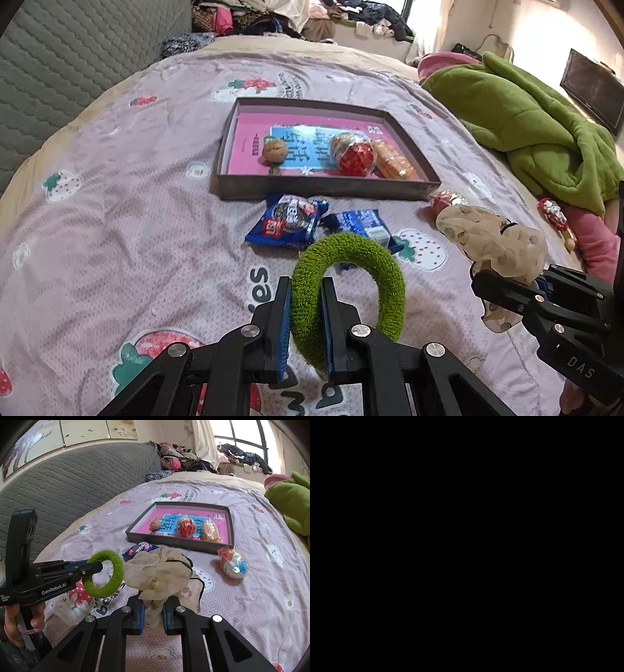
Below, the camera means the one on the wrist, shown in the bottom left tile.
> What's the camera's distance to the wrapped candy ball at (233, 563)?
18.3 centimetres
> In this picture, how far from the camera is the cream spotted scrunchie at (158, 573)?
9.2 centimetres
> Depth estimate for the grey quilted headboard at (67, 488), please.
53.7 centimetres
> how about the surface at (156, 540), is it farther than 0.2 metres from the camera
yes
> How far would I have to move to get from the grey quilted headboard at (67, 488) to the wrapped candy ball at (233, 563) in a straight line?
92.9 centimetres
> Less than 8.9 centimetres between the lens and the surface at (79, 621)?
no
